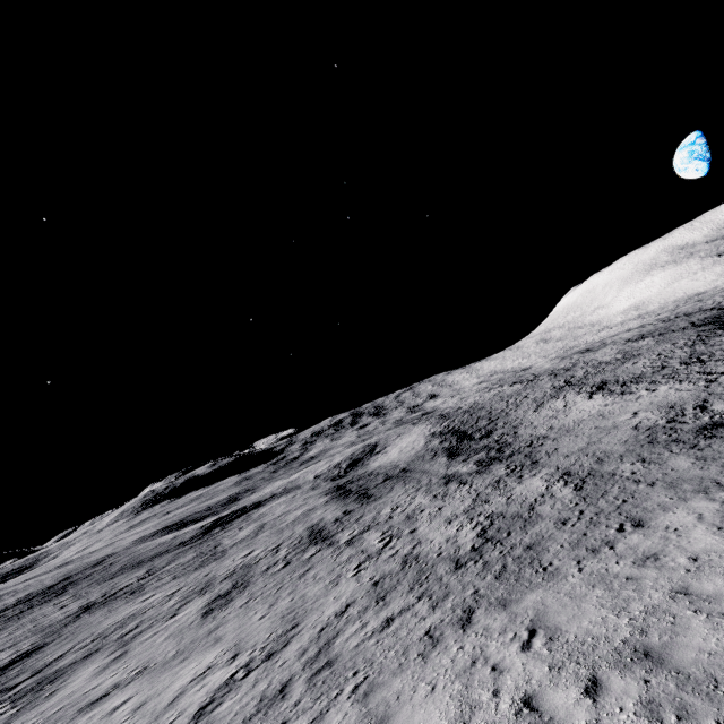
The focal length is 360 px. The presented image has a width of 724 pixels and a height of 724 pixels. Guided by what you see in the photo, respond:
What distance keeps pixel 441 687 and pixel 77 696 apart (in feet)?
60.0

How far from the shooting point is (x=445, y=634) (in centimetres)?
941

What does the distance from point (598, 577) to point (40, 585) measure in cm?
6939

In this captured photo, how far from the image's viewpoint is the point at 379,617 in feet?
39.4

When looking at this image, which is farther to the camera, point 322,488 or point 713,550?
point 322,488

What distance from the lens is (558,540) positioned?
501 inches

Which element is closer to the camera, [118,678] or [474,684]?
[474,684]

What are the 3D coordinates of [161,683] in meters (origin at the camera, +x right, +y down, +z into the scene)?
(-7.61, 12.19, 13.71)

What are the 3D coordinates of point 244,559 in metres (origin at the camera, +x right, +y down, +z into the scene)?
(-9.34, 15.75, 28.88)

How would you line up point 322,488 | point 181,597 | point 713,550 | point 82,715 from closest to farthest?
1. point 713,550
2. point 82,715
3. point 181,597
4. point 322,488

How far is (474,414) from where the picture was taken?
59469 mm

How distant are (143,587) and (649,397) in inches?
1913

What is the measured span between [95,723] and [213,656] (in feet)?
12.9

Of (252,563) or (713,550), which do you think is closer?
(713,550)

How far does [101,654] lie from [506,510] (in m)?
23.5

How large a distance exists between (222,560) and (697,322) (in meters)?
77.9

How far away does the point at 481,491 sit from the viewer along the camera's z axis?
23.4 m

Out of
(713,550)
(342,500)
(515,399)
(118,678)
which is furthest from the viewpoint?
(515,399)

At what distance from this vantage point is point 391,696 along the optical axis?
25.3ft

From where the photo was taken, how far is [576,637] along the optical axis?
721 cm

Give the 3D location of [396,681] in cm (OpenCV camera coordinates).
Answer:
(78, 723, 820)

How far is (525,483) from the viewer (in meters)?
21.7

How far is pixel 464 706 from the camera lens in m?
6.52
